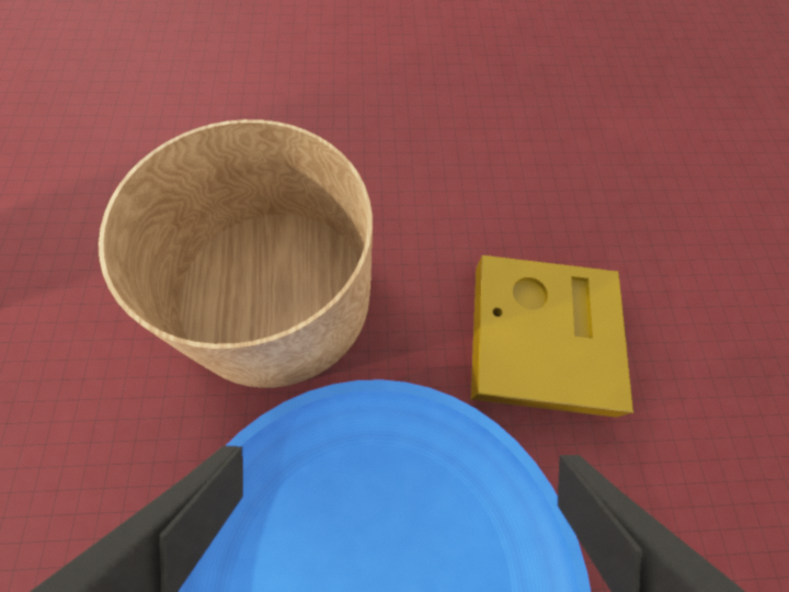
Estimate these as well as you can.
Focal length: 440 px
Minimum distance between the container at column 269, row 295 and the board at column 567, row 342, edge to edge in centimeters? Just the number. 5.2
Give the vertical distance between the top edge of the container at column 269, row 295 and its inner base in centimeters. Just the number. 6.4
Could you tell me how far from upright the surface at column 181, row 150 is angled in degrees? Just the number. 0
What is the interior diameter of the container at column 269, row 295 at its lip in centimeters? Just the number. 9.2
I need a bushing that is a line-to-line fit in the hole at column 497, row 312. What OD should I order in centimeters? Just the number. 0.5
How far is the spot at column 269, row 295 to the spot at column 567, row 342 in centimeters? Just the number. 14.3
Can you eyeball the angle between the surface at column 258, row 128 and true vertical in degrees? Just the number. 1
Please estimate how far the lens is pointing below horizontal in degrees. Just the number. 67
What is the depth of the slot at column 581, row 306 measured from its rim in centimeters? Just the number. 0.3
